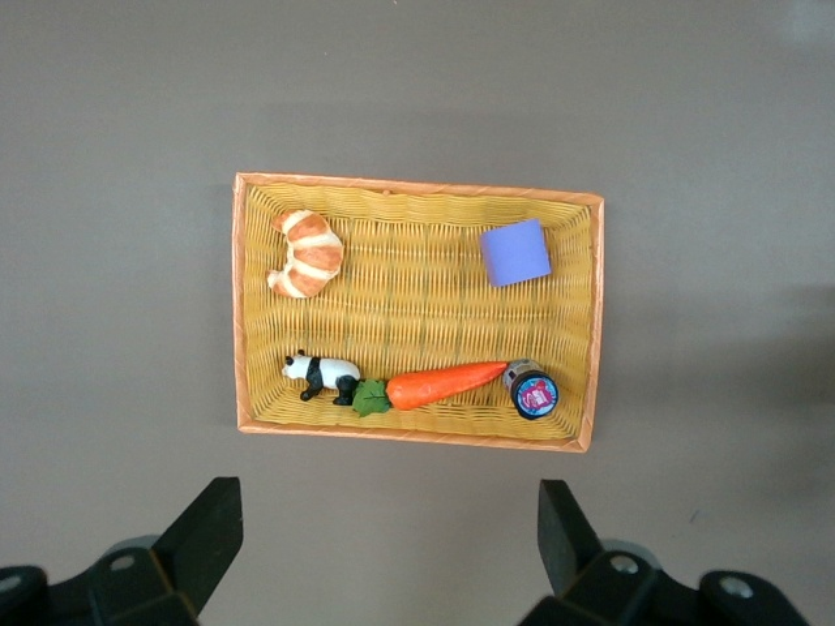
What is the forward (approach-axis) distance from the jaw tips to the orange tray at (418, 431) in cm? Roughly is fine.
39
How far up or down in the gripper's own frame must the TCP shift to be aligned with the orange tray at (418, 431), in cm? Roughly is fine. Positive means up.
-10
